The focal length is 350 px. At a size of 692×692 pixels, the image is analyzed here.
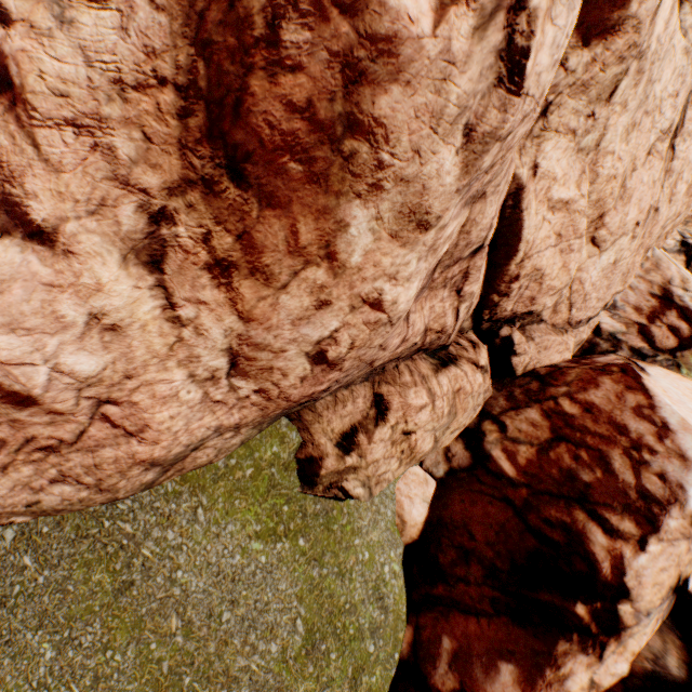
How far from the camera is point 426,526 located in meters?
4.62

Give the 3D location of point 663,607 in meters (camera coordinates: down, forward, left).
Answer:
(2.95, 3.90, -3.58)

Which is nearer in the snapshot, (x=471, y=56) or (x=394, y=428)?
(x=471, y=56)

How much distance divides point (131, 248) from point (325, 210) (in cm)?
129

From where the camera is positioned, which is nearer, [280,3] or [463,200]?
[280,3]

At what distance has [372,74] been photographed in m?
1.78

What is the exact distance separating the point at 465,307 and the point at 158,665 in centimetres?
484

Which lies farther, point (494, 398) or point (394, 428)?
point (494, 398)

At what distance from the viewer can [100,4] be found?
1.83 meters

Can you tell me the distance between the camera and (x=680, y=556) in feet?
12.4

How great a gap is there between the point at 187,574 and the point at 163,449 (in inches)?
53.7

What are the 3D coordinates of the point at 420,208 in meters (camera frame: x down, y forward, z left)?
(-0.92, 2.32, -0.50)

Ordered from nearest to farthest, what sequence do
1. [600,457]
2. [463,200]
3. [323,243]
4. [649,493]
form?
[323,243] → [463,200] → [649,493] → [600,457]

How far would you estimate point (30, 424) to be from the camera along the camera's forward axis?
2.71m

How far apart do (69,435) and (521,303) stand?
5393 millimetres

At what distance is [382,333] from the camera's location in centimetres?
308

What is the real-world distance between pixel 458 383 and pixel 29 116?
4.63m

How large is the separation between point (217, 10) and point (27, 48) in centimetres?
100

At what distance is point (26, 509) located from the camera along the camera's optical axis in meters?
3.11

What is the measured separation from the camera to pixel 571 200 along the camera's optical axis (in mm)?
4422

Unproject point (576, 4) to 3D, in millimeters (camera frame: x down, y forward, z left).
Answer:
(-1982, 2010, -1341)

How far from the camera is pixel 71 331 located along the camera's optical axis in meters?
2.33

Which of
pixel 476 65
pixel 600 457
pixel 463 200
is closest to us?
pixel 476 65
